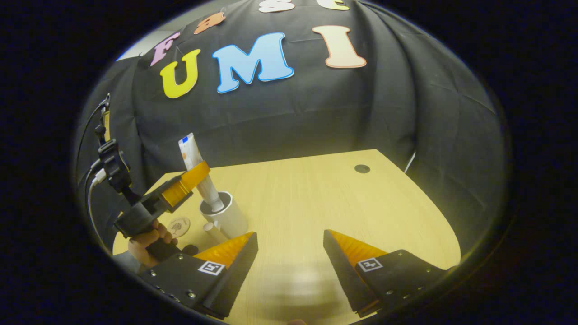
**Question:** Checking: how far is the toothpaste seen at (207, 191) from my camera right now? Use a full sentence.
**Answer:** In camera coordinates, the toothpaste seen at (207, 191) has a depth of 9.0 inches.

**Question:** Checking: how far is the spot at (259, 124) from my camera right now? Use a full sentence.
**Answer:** In camera coordinates, the spot at (259, 124) has a depth of 23.8 inches.

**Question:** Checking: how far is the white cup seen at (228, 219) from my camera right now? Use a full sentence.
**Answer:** In camera coordinates, the white cup seen at (228, 219) has a depth of 9.8 inches.

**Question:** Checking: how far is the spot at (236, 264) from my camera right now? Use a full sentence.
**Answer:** In camera coordinates, the spot at (236, 264) has a depth of 3.0 inches.

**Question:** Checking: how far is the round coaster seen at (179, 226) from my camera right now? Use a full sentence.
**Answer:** In camera coordinates, the round coaster seen at (179, 226) has a depth of 11.6 inches.

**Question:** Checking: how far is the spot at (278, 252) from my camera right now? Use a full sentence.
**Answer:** In camera coordinates, the spot at (278, 252) has a depth of 9.5 inches.

